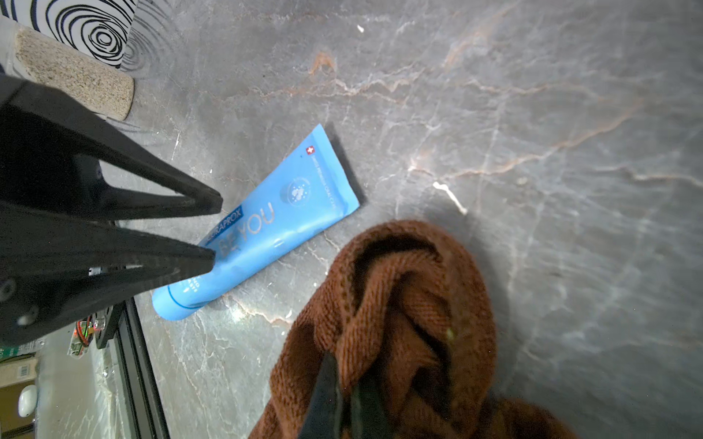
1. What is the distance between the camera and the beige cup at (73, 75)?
~29.9 centimetres.
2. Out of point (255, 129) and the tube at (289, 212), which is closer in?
The tube at (289, 212).
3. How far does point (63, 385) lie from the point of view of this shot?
~39.1 centimetres.
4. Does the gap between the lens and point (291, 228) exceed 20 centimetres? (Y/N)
N.
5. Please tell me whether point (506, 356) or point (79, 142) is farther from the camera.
Point (79, 142).
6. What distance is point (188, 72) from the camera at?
~24.1 centimetres.
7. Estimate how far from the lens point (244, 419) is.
~14.2 centimetres.
